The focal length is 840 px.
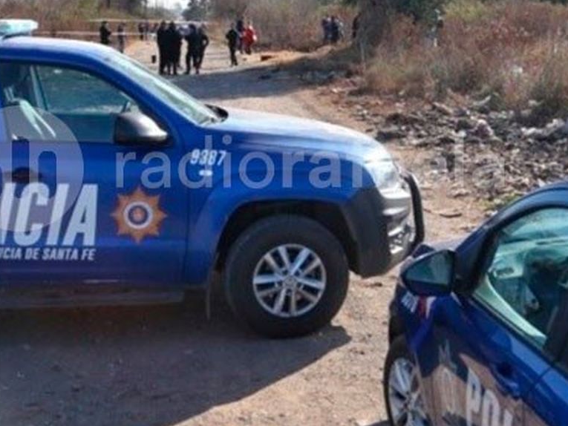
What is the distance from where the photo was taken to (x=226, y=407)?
4.56 metres

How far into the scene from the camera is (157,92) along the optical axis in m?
5.29

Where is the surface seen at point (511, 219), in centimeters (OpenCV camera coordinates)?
(83, 2, 314)

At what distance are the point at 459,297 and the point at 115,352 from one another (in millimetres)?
2621

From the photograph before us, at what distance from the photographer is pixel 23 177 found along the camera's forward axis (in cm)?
488

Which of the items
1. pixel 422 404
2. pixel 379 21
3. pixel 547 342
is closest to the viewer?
pixel 547 342

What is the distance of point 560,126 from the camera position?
12.5 metres

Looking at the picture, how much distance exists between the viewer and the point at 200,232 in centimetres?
507

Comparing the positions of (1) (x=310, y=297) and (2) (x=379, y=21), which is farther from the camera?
(2) (x=379, y=21)

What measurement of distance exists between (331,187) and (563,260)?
2.53 metres

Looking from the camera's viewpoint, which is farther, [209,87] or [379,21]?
[379,21]

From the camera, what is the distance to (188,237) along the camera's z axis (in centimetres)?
507

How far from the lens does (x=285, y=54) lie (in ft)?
130

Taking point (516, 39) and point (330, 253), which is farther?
point (516, 39)

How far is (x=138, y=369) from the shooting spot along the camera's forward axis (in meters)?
4.98

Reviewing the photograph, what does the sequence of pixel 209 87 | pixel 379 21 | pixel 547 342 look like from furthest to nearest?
1. pixel 379 21
2. pixel 209 87
3. pixel 547 342

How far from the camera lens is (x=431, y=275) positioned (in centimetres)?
324

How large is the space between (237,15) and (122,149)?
186 feet

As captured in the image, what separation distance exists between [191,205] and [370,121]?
1100 cm

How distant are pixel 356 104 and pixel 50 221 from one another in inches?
548

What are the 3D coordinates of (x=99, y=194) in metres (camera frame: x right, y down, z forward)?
(-1.09, -0.11, 4.96)

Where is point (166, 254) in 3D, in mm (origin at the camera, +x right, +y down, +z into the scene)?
(-709, 248, 5072)

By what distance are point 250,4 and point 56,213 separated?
190 ft
